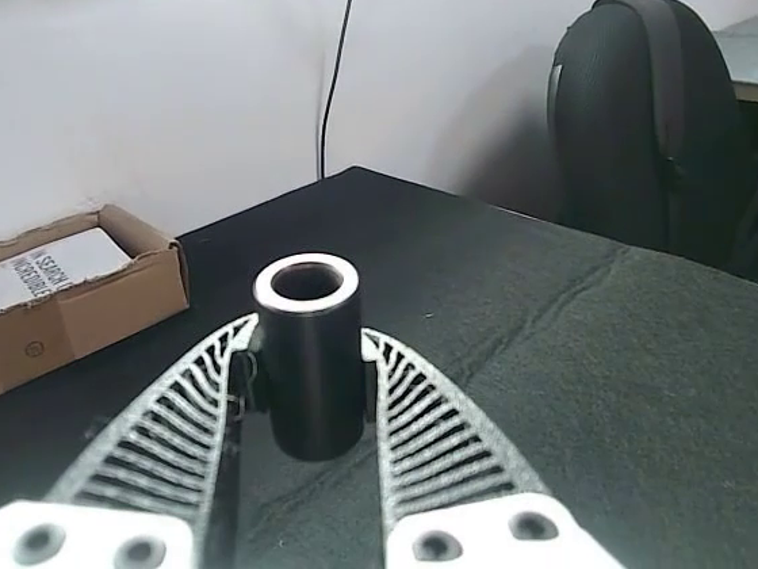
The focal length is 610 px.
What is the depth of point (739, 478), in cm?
28.3
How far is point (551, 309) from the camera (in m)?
0.421
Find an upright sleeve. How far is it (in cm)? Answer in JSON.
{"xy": [307, 386], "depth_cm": 11.8}
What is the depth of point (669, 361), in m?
0.363
